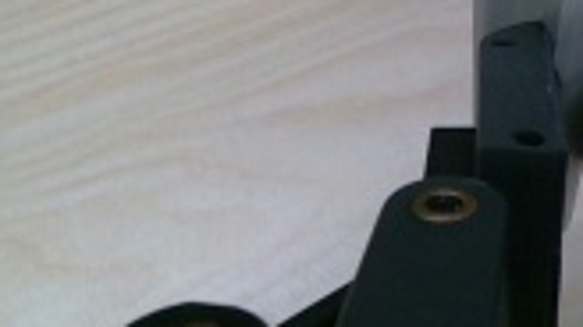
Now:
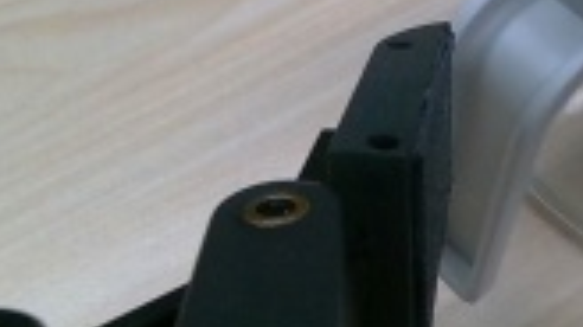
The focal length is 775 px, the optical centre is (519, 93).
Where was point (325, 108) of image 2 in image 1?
out of view
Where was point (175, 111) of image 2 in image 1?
hidden
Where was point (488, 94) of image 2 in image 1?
moved
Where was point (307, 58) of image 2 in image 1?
out of view
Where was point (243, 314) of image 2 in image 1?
on the gripper
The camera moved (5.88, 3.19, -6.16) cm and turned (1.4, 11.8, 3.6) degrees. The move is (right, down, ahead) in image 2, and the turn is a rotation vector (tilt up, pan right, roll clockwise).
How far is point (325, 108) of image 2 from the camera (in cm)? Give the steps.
Same point in image 1: out of view, so can't triangulate
Depth by eye ~ 21.3 cm
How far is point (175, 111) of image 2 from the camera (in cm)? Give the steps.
Same point in image 1: hidden, so can't triangulate
Depth by eye ~ 20.8 cm
